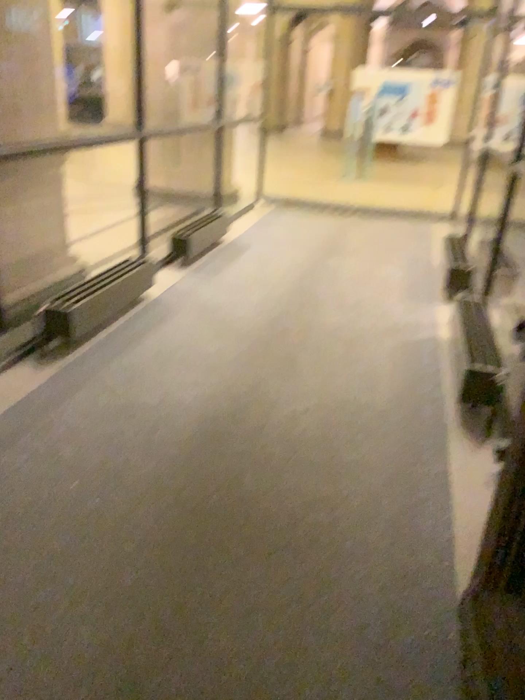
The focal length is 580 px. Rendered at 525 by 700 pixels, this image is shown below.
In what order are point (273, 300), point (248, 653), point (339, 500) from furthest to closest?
point (273, 300), point (339, 500), point (248, 653)

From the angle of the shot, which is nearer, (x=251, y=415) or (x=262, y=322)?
(x=251, y=415)

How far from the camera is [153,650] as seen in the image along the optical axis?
1711 millimetres

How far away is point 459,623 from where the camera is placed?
5.62 ft

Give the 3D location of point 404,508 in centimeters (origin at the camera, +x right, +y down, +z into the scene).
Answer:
(59, 68, 237)

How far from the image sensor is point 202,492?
7.87ft

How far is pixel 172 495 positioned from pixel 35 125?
2.70m

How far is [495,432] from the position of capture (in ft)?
9.56

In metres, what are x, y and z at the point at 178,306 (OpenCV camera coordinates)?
(-0.63, -0.27, 4.37)

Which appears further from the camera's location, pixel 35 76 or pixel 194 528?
pixel 35 76

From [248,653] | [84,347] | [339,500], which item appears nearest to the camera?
[248,653]

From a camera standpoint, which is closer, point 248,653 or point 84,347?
point 248,653

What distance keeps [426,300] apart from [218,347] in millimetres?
1990

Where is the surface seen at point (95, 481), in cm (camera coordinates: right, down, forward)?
(-69, 58, 240)

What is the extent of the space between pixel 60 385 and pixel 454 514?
2.07 metres

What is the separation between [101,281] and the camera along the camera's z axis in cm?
395

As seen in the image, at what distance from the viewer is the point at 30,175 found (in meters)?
3.91

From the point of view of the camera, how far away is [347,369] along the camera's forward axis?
355 cm

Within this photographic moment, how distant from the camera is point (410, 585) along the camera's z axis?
2.00 m

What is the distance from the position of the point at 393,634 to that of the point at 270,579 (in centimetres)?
43

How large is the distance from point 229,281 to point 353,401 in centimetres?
211

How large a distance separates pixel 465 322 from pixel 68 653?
2.84 meters

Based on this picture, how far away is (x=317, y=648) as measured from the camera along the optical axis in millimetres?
1751
